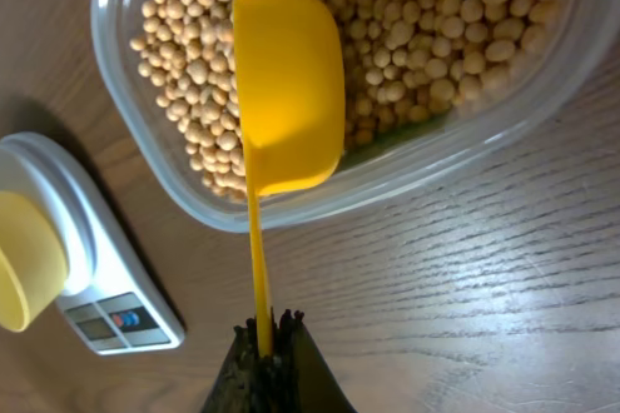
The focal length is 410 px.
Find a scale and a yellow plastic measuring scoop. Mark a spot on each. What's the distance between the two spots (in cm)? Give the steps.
Scale: pixel (112, 305), depth ≈ 35.5 cm
Yellow plastic measuring scoop: pixel (287, 50), depth ≈ 11.4 cm
Gap across the image ≈ 18.7 cm
Depth gap = 35.5 − 11.4 = 24.1 cm
Straight-line distance = √(gap across the image² + depth gap²) = √(18.7² + 24.1²) = 30.5 cm
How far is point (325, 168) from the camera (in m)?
0.118
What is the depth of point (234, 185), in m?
0.172
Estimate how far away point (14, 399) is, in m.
0.750
